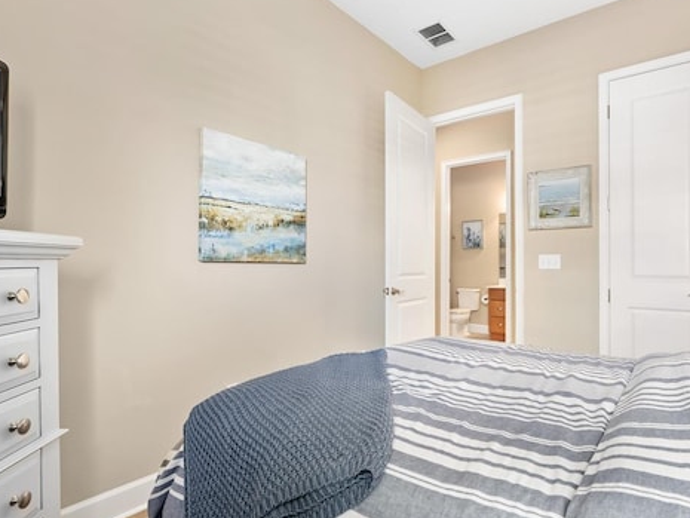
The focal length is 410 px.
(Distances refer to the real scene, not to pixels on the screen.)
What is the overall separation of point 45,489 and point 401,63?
139 inches

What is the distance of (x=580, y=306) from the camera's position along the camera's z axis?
275 cm

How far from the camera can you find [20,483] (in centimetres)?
112

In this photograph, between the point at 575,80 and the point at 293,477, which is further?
the point at 575,80

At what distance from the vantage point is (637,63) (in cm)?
252

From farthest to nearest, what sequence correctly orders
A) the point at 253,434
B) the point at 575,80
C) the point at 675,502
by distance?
the point at 575,80 > the point at 253,434 > the point at 675,502

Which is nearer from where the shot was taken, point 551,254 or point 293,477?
point 293,477

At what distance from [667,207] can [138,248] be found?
9.94ft

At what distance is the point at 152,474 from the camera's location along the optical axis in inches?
78.4

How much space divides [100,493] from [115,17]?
2028mm

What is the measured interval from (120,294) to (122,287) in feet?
0.11

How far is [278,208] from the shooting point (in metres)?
2.48

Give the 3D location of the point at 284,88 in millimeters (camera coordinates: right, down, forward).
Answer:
(-362, -1063, 2543)

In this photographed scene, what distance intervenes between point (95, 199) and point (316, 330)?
57.7 inches

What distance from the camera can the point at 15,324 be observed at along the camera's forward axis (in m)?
1.10

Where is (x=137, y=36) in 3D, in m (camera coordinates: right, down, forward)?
(-0.93, -1.01, 1.92)

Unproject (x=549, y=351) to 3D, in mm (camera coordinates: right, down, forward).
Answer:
(923, 411, 1748)

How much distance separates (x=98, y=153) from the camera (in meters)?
1.81

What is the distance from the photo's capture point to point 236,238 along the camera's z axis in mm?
2283

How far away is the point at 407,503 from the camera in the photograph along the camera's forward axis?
2.30 ft

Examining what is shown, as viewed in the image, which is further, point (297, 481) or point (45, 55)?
point (45, 55)

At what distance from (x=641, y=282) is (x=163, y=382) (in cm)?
286

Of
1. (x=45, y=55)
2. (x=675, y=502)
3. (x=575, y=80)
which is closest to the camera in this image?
(x=675, y=502)
